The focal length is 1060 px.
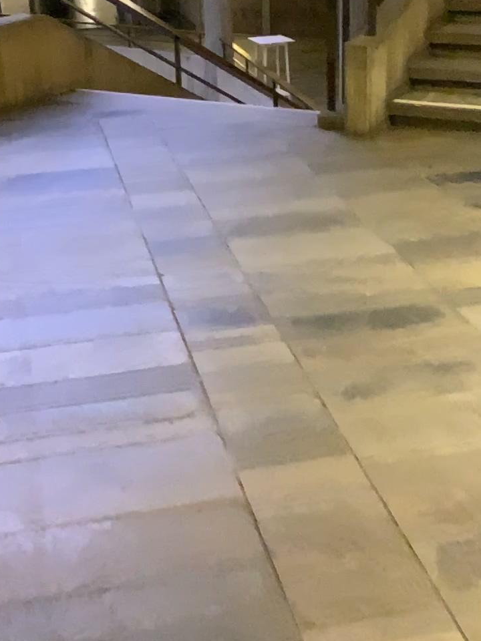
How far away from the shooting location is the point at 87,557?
7.76ft

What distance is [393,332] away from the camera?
335cm

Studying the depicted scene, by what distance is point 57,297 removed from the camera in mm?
3677

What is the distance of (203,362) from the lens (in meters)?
3.20

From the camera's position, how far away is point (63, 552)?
2.38 meters

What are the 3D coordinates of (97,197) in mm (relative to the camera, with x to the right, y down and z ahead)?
(-635, -548, 4697)

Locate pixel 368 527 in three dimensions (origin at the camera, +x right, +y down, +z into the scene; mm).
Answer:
(286, 462, 2433)

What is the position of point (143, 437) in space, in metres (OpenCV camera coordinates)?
(-0.26, 0.31, 2.83)

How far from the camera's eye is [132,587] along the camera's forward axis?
2268 millimetres

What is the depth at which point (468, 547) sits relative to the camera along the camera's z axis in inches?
92.8

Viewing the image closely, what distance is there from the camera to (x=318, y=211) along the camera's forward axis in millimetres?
4405

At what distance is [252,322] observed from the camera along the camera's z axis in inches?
136
